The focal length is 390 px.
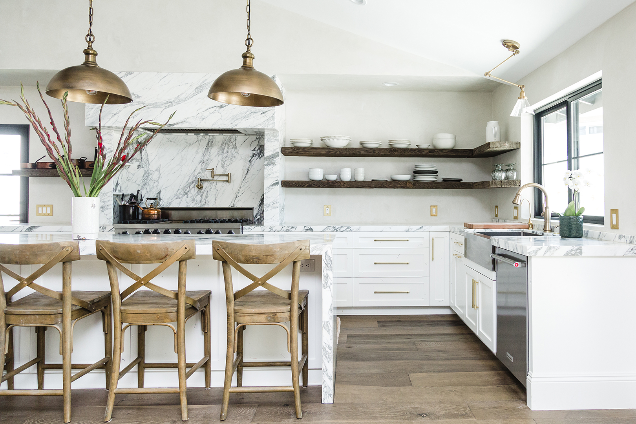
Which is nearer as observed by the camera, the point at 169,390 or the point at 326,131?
the point at 169,390

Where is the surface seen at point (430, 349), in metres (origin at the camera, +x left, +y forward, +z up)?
(-0.83, 2.85, -1.01)

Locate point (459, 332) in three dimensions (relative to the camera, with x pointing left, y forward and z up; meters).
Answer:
(-1.19, 3.23, -1.01)

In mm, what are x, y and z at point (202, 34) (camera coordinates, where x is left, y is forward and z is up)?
(1074, 3600, 1657)

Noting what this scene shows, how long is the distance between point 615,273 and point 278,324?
1.77m

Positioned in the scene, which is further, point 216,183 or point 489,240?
point 216,183

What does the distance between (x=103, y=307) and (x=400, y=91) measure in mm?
3486

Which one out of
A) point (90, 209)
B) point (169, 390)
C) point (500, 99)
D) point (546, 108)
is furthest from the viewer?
point (500, 99)

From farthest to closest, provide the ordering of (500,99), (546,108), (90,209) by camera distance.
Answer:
1. (500,99)
2. (546,108)
3. (90,209)

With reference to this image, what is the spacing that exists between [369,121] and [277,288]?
288 cm

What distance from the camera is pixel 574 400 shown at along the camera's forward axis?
203 centimetres

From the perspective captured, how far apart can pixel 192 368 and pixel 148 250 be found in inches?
26.4

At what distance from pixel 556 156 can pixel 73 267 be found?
363cm

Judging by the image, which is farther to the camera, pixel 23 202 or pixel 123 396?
pixel 23 202

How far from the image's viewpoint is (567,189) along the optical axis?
10.1 feet

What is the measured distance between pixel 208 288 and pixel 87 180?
2733 mm

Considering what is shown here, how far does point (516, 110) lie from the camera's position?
2.56 meters

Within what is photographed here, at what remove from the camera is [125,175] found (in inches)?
159

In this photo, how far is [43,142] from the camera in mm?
2068

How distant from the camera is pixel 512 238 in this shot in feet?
7.79

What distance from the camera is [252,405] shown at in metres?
2.06

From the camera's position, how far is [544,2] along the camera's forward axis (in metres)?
2.37

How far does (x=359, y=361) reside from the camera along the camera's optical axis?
2.64 m
